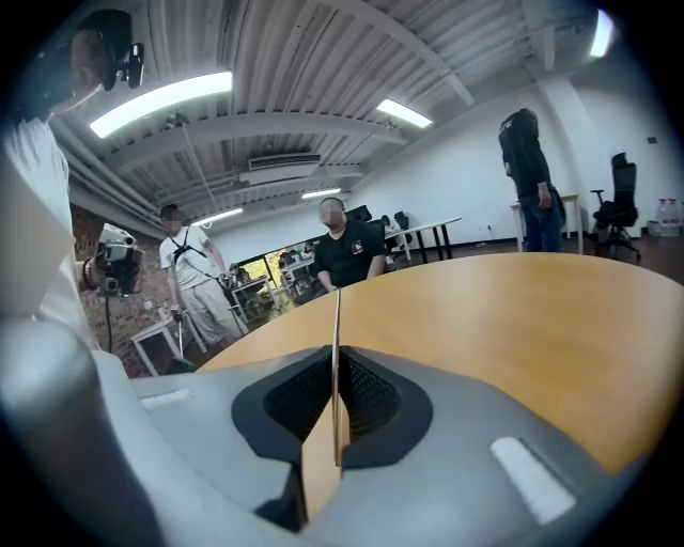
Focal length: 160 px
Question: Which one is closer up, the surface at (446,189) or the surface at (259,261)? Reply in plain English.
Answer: Should be the surface at (446,189).

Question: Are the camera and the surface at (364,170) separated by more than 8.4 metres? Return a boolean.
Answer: False

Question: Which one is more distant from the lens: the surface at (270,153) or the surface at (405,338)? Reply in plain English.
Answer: The more distant is the surface at (270,153).

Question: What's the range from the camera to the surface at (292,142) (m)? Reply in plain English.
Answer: Roughly 2.60 metres from the viewpoint.

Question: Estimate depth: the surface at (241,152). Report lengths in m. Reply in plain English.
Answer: 2.27 metres, roughly.

